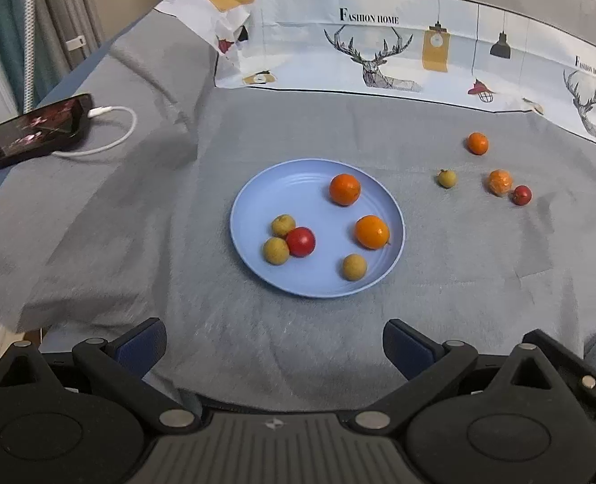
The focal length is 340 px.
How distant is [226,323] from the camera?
1.058ft

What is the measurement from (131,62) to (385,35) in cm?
52.8

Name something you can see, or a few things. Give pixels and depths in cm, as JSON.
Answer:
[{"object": "red fruit", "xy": [522, 194], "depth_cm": 41.5}, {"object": "light blue plate", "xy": [251, 206], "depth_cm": 39.3}, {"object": "printed sheet", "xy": [376, 53], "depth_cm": 63.4}, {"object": "yellow-brown fruit", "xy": [447, 178], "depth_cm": 43.4}, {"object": "phone", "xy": [36, 130], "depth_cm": 24.0}]

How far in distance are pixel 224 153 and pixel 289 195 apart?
0.134 m

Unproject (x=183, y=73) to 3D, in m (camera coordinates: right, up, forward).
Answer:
(-0.154, 0.232, 0.398)

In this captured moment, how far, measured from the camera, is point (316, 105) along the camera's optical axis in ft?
1.795

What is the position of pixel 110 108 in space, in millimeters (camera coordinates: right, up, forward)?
(-178, 129, 265)

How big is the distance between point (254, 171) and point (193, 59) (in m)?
0.198

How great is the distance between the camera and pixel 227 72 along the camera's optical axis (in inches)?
22.56

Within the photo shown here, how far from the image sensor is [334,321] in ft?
1.076

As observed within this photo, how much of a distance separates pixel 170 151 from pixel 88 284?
0.204m

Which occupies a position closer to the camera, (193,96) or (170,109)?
(170,109)

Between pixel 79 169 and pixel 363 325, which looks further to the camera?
pixel 363 325

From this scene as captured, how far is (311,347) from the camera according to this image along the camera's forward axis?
0.314 metres

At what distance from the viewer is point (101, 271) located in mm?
242

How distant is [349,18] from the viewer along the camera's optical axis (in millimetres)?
581

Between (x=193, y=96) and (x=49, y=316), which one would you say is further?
(x=193, y=96)

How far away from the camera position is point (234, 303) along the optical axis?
33.5cm
